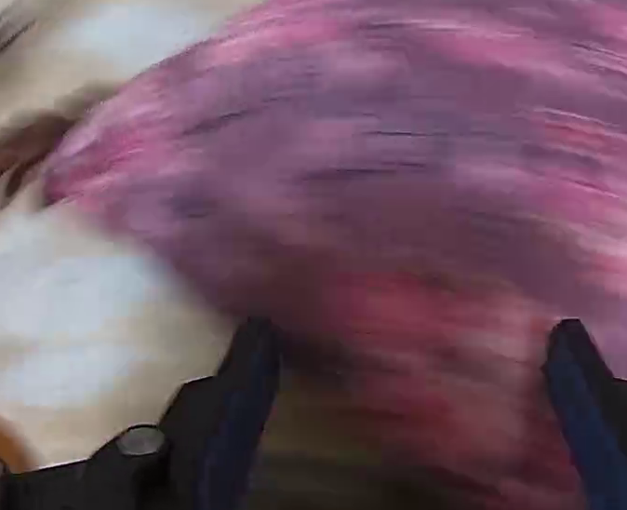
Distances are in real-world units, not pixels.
The vector from the spot at pixel 197,427 to the spot at pixel 382,261 has a length of 6.4 cm.
The distance from the camera to the spot at pixel 382,261 is 13.5 cm.
Depth comparison of the spot at pixel 197,427 and the spot at pixel 376,367: the farther is the spot at pixel 376,367.
The camera sees the spot at pixel 517,459 at a depth of 11.2 cm.
In this photo, of the spot at pixel 53,237 and the spot at pixel 548,492, the more distant one is the spot at pixel 53,237.
The range from the camera to the spot at pixel 126,508 is 7.1 cm.
